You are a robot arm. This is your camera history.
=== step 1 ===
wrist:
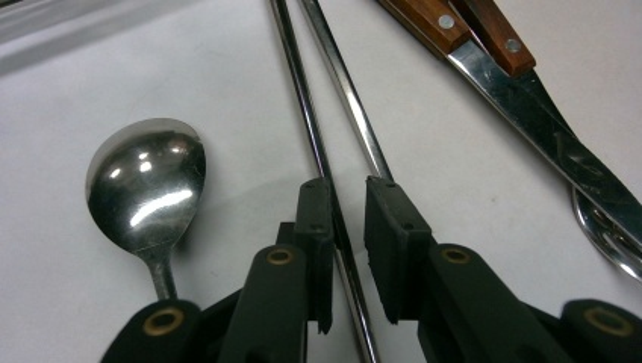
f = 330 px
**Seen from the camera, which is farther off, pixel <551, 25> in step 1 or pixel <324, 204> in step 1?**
Pixel <551, 25> in step 1 is further away.

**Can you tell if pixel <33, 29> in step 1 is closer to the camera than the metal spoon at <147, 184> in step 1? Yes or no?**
No

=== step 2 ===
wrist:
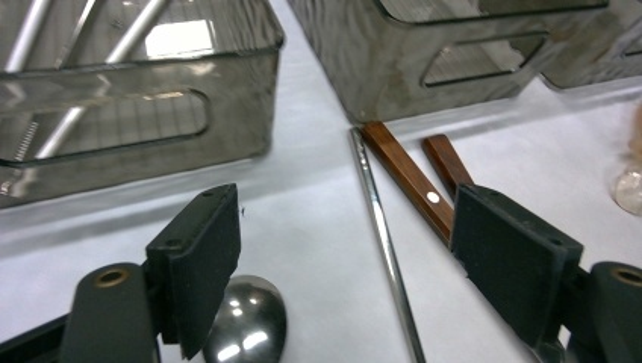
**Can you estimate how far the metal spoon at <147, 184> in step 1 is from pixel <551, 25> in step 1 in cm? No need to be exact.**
Close to 17 centimeters.

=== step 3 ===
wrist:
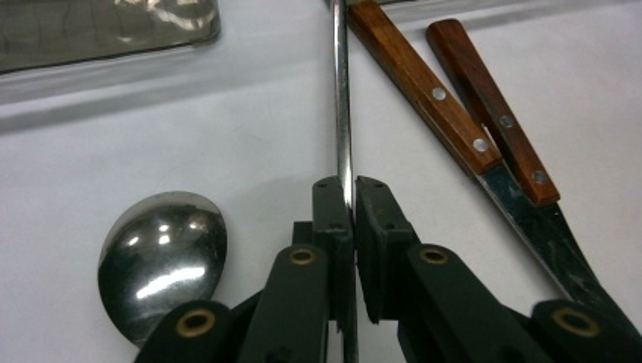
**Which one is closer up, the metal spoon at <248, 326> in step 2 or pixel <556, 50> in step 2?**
The metal spoon at <248, 326> in step 2 is closer.

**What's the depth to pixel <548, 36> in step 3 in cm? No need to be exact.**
Close to 18 centimeters.

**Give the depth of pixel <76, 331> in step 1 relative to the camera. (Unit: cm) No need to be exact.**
10 centimeters or so.

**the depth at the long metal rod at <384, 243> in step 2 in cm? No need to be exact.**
Approximately 18 centimeters.

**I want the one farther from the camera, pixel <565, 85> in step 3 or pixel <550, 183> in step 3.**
Looks like pixel <565, 85> in step 3.

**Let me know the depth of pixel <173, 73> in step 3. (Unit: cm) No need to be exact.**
About 14 centimeters.

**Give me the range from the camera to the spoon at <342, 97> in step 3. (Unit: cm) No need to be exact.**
Maybe 13 centimeters.

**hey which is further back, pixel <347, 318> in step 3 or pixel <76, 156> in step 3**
Pixel <76, 156> in step 3 is the more distant one.

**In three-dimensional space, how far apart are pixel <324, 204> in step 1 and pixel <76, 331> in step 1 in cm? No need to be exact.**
approx 9 centimeters

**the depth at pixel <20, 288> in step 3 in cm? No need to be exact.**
Pixel <20, 288> in step 3 sits about 10 centimeters away.

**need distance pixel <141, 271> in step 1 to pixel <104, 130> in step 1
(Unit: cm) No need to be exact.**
Best guess: 5 centimeters.

